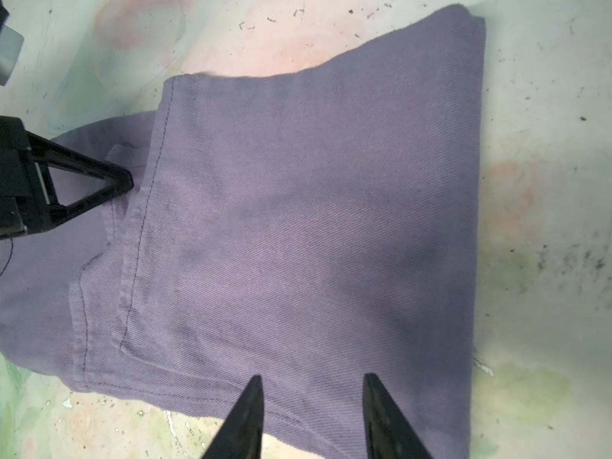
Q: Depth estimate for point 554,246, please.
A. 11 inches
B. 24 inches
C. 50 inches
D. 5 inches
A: D.
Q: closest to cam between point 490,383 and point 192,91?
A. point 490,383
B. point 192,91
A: A.
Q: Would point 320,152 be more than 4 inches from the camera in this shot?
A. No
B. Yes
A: B.
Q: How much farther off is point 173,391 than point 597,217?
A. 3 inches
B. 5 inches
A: A.
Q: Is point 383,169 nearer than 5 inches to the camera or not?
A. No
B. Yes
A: A.
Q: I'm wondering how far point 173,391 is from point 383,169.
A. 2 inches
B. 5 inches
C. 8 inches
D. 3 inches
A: C.
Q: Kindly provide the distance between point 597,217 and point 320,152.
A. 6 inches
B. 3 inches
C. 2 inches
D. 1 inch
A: A.
